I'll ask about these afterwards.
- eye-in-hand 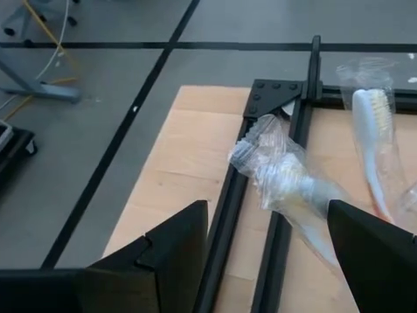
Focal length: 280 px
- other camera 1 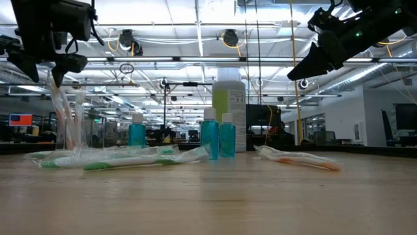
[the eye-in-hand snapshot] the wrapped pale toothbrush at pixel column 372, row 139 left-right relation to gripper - right
